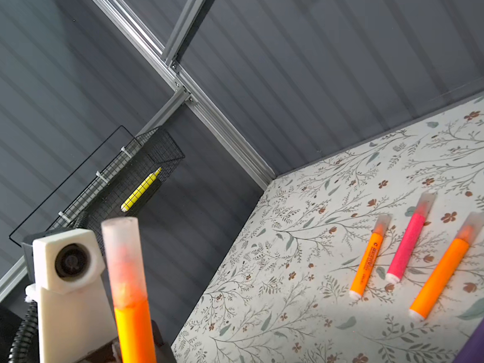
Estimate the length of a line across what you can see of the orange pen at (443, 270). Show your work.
Real size ≈ 14.4 cm
Edges: (414, 319), (480, 212)
Size in pixels = √((480 - 414)² + (319 - 212)²) = 126 px
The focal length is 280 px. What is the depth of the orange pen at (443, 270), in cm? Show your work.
Distance from the camera = focal length × real size / size in pixels = 280 × 14.4 / 126 = 32.0 cm
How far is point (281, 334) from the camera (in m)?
0.429
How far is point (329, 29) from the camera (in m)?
0.533
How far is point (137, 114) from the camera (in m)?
0.777
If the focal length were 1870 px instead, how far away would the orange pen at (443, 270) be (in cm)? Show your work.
Distance from the camera = focal length × real size / size in pixels = 1870 × 14.4 / 126 = 213.7 cm
